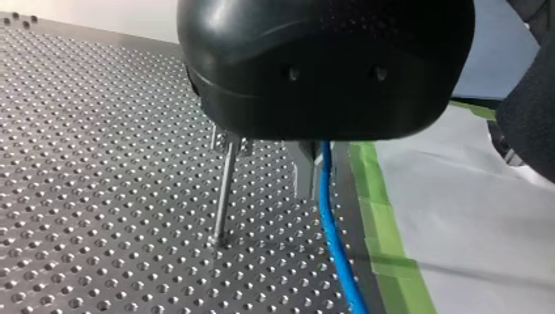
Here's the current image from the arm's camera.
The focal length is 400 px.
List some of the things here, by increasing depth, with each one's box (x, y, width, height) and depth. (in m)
1. green tape: [349, 143, 87, 171]; 0.380 m
2. white paper sheet: [376, 107, 179, 207]; 0.484 m
3. green tape: [450, 101, 46, 19]; 0.803 m

